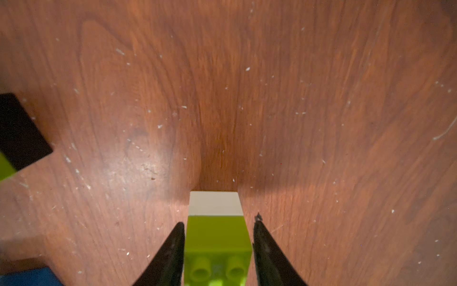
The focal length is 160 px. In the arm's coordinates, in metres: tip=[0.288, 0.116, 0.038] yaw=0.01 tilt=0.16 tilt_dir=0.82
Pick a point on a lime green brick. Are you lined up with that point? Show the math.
Lime green brick: pixel (217, 232)
Where the gripper would land: (225, 233)
Offset right in the picture ≈ -0.005 m
Offset up in the picture ≈ 0.014 m
Picture right, in the arm's axes = (cos(yaw), sin(yaw)) = (cos(0.01), sin(0.01)) = (1.000, 0.010)
Picture up, in the arm's axes = (-sin(yaw), cos(yaw)) = (-0.010, 1.000)
Move = offset right · picture right + offset up · picture up = -0.005 · (1.000, 0.010) + 0.014 · (-0.010, 1.000) = (-0.005, 0.014) m
Goal = tip + move = (0.288, 0.116) + (-0.005, 0.014) = (0.283, 0.130) m
Distance to move = √((-0.005)² + 0.014²) = 0.015 m
Lined up (within 0.02 m)? 0.015 < 0.02, so yes
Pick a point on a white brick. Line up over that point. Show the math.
White brick: pixel (215, 202)
Where the gripper would land: (225, 233)
Offset right in the picture ≈ -0.006 m
Offset up in the picture ≈ 0.012 m
Picture right, in the arm's axes = (cos(yaw), sin(yaw)) = (cos(0.01), sin(0.01)) = (1.000, 0.010)
Picture up, in the arm's axes = (-sin(yaw), cos(yaw)) = (-0.010, 1.000)
Move = offset right · picture right + offset up · picture up = -0.006 · (1.000, 0.010) + 0.012 · (-0.010, 1.000) = (-0.006, 0.012) m
Goal = tip + move = (0.288, 0.116) + (-0.006, 0.012) = (0.282, 0.128) m
Distance to move = √((-0.006)² + 0.012²) = 0.013 m
Lined up already (within 0.02 m)? 0.013 < 0.02, so yes
